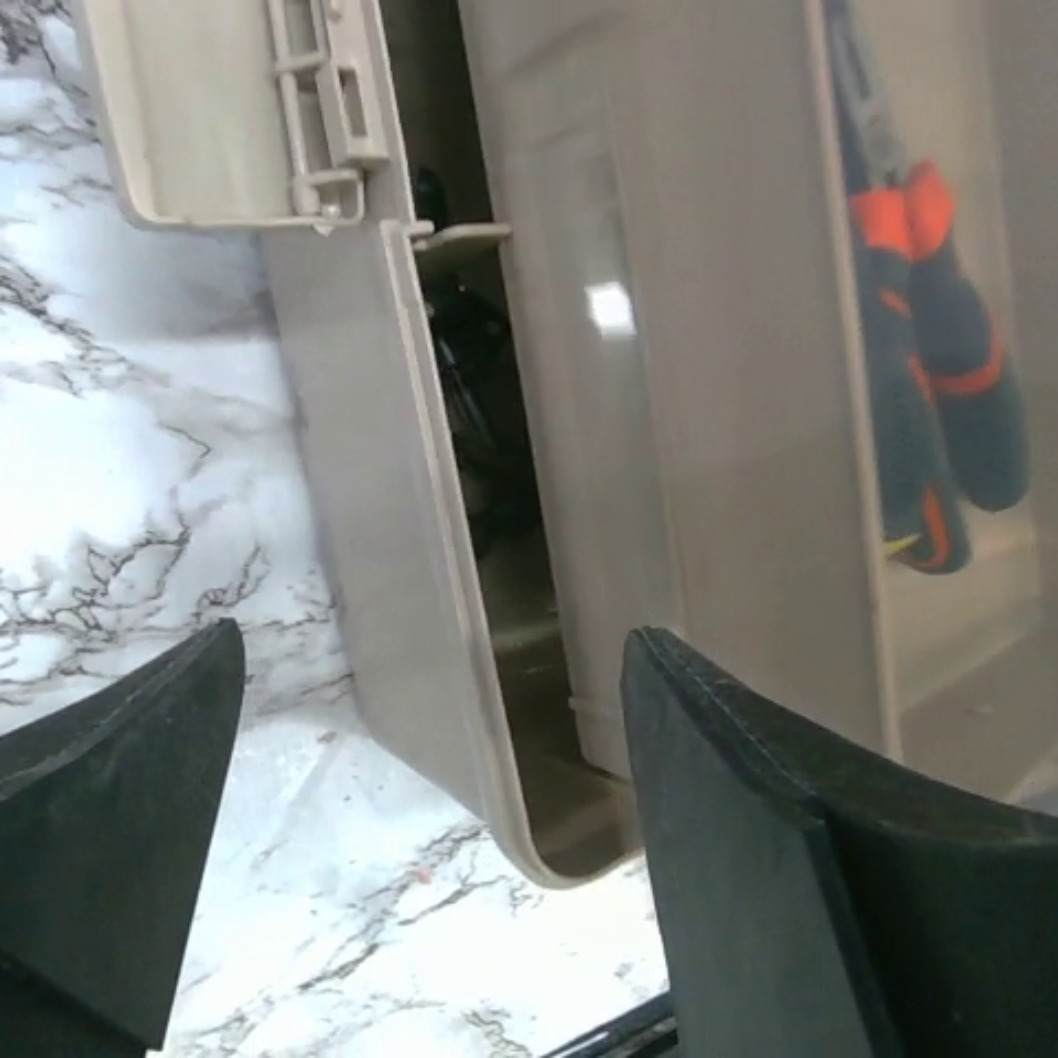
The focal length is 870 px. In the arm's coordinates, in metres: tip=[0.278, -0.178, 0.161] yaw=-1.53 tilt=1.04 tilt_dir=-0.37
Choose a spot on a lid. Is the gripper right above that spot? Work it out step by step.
Lid: at (236, 104)
Where the gripper would land: (187, 614)
Error right in the image ≈ -0.018 m, ignoring height (the point only appears right of the landing spot because of the viewpoint)
Error up in the image ≈ 0.115 m
Image right, in the arm's axes = (cos(yaw), sin(yaw)) = (cos(-1.53), sin(-1.53)) = (0.041, -0.999)
Image up, in the arm's axes = (-sin(yaw), cos(yaw)) = (0.999, 0.041)
Move = error right × image right + error up × image up = -0.018 × (0.041, -0.999) + 0.115 × (0.999, 0.041) = (0.114, 0.023) m
Target = tip + move = (0.278, -0.178) + (0.114, 0.023) = (0.392, -0.155) m
Distance to move = √(0.114² + 0.023²) = 0.116 m
Lined up (within 0.02 m)? 0.116 ≥ 0.02, so no
